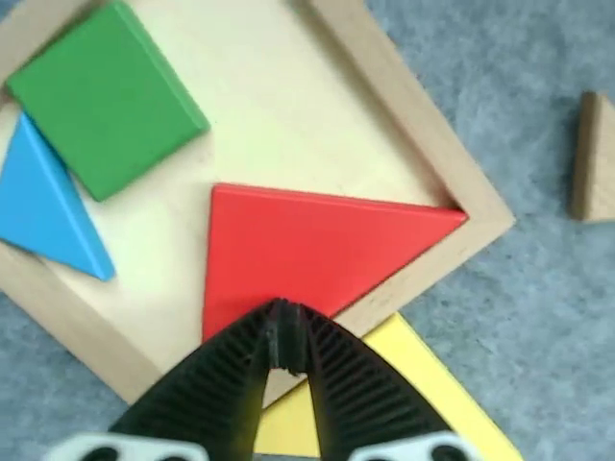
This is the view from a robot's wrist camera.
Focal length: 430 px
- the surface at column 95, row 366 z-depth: 5.0 inches
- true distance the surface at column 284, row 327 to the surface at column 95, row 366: 2.4 inches
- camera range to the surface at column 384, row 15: 4.3 inches
